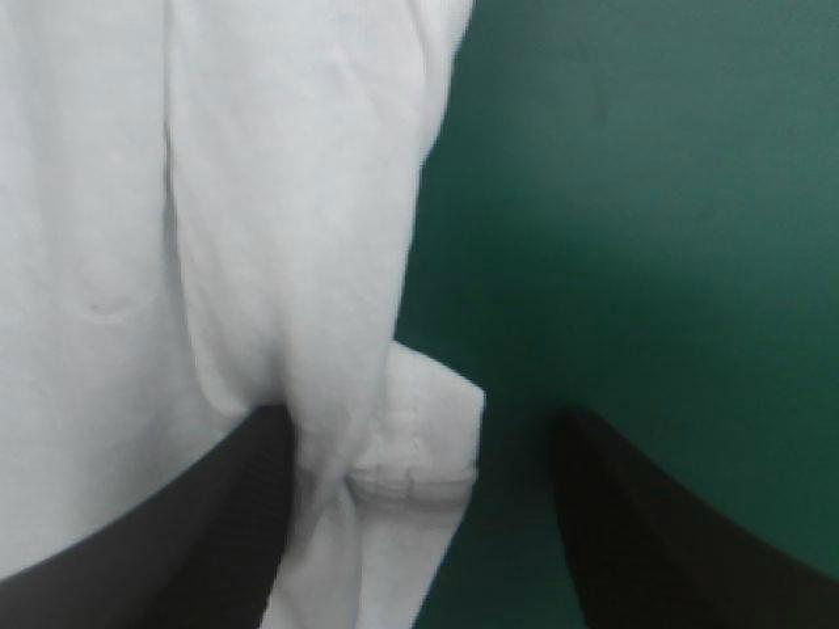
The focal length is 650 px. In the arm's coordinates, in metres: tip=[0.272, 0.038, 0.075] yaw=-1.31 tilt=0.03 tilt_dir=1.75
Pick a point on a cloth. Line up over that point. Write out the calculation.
Cloth: at (211, 157)
Spot straight below the gripper: (425, 454)
Error right in the picture ≈ -0.034 m
Error up in the picture ≈ 0.055 m
Picture right, in the arm's axes = (cos(yaw), sin(yaw)) = (cos(-1.31), sin(-1.31)) = (0.258, -0.966)
Picture up, in the arm's axes = (-sin(yaw), cos(yaw)) = (0.966, 0.258)
Move = error right × picture right + error up × picture up = -0.034 × (0.258, -0.966) + 0.055 × (0.966, 0.258) = (0.044, 0.047) m
Goal = tip + move = (0.272, 0.038) + (0.044, 0.047) = (0.316, 0.085) m
Distance to move = √(0.044² + 0.047²) = 0.064 m
Lined up already (within 0.02 m)? 0.064 ≥ 0.02, so no
